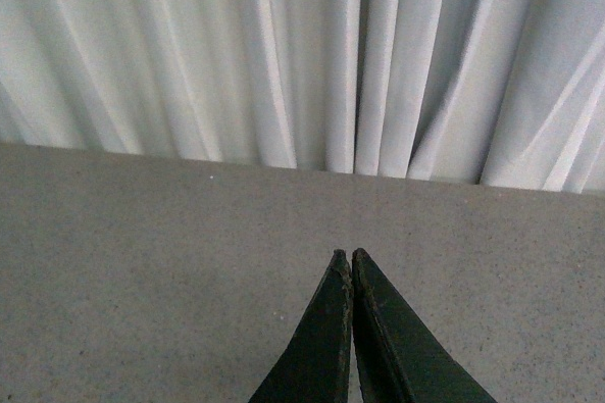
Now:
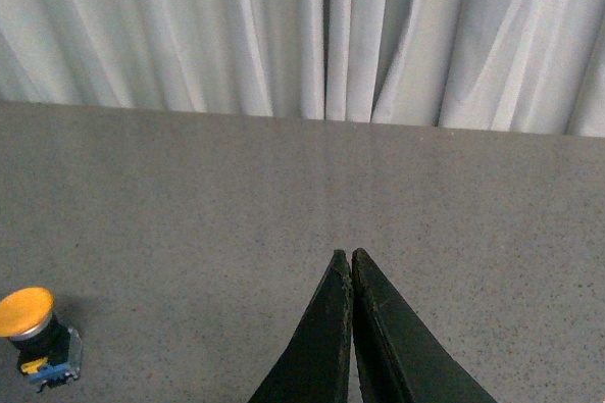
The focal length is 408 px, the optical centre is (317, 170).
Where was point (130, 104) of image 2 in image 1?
[138, 151]
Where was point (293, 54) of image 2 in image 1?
[320, 104]
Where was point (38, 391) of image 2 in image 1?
out of view
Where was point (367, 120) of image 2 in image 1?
[403, 176]
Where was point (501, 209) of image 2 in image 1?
[572, 304]
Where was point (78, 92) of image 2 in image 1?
[81, 137]
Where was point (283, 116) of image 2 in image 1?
[307, 169]
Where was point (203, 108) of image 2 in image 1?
[219, 158]
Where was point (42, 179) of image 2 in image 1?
[40, 254]
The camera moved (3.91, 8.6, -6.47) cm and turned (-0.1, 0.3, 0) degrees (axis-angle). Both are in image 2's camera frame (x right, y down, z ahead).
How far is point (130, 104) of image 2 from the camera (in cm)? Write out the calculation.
Match in image 1: (138, 151)
Lens distortion: small
Corrected for the turn = (138, 151) rotated by (0.1, -0.3, 0) degrees = (135, 150)
Parallax in y = 150 - 104 = 46 px
Pixels from centre = 150 - 170 = -20 px
Depth = (focal length * move down - pixels from centre * move ahead) / parallax = (408 * 8.6 - (-20) * (-6.47)) / 46 = (3508.8 - 129.4) / 46 = 3379.4 / 46 = 73.5 cm
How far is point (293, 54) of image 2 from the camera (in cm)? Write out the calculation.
Match in image 1: (320, 104)
Lens distortion: small
Corrected for the turn = (320, 104) rotated by (0.1, -0.3, 0) degrees = (318, 103)
Parallax in y = 103 - 54 = 49 px
Pixels from centre = 103 - 170 = -67 px
Depth = (focal length * move down - pixels from centre * move ahead) / parallax = (408 * 8.6 - (-67) * (-6.47)) / 49 = (3508.8 - 433.49) / 49 = 3075.31 / 49 = 62.8 cm
